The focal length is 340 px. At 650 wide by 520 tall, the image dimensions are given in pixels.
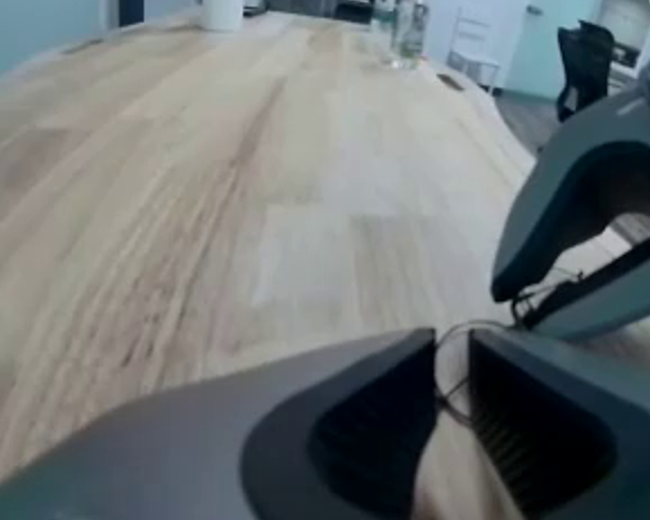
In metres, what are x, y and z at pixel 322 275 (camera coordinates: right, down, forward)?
(-0.001, 0.009, 0.198)

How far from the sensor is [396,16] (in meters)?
0.532

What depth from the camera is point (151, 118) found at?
1.090 feet

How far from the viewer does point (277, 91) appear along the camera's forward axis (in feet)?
1.349

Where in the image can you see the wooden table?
[68, 255]

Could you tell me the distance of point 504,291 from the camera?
144 millimetres

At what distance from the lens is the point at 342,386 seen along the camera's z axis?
0.277 ft

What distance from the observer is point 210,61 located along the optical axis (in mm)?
493

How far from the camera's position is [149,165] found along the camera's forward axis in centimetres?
26.9

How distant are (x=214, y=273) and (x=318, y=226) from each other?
0.070 metres

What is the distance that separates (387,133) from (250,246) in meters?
0.206

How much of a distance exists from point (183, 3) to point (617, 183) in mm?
2250

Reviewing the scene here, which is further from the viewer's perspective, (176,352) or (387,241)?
(387,241)

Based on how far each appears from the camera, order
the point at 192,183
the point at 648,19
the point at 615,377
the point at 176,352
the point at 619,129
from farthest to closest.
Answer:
the point at 648,19 → the point at 192,183 → the point at 176,352 → the point at 619,129 → the point at 615,377

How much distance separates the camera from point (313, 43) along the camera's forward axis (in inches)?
26.03

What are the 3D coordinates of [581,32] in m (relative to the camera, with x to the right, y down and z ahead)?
(1.460, -1.337, 1.313)

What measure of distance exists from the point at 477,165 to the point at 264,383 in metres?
0.293

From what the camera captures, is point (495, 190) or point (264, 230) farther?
point (495, 190)
